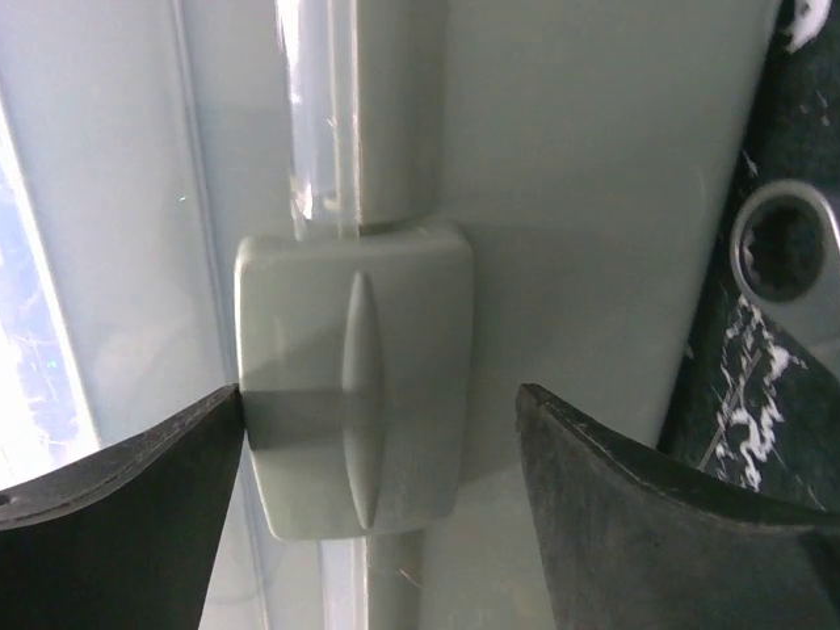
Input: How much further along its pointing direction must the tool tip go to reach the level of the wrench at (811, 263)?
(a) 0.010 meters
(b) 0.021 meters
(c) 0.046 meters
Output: a
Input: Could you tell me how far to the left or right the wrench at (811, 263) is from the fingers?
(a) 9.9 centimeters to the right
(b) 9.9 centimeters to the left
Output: a
